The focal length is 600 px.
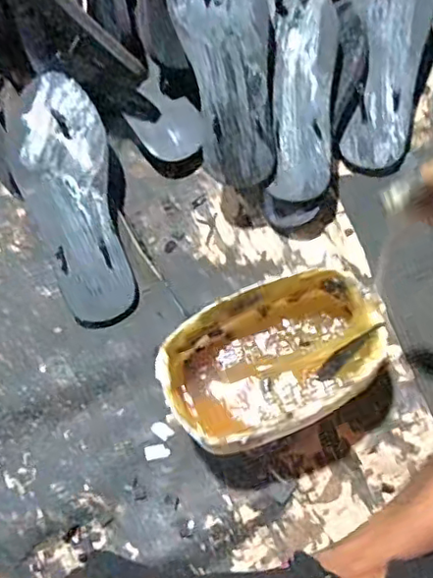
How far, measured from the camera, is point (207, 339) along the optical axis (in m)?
0.587

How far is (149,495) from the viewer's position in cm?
56.7

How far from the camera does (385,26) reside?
25.65 inches

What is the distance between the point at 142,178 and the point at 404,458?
0.412 metres

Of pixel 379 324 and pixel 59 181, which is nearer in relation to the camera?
pixel 379 324

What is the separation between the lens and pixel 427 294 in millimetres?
595

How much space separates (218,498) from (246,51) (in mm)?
426

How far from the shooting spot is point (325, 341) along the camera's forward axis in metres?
0.570

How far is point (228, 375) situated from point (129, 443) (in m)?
0.120

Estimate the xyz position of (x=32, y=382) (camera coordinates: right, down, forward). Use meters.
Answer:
(-0.182, 0.096, 0.617)

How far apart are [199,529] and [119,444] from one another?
11.5 centimetres

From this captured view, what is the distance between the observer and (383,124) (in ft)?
2.107

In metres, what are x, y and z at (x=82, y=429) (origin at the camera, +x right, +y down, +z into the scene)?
(-0.131, 0.140, 0.599)

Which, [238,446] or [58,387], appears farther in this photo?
[58,387]

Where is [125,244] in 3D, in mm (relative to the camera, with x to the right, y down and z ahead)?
(-93, -44, 646)

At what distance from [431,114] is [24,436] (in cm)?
55.0

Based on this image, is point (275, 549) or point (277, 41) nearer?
point (275, 549)

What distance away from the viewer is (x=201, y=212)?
0.674m

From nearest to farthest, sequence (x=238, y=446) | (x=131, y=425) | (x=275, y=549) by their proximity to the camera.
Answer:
(x=238, y=446) < (x=275, y=549) < (x=131, y=425)

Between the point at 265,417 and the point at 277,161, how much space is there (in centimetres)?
25.3

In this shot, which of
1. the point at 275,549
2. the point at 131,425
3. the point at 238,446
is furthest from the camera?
the point at 131,425

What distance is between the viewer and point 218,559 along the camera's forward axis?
1.756ft

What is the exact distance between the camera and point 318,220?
0.640 metres
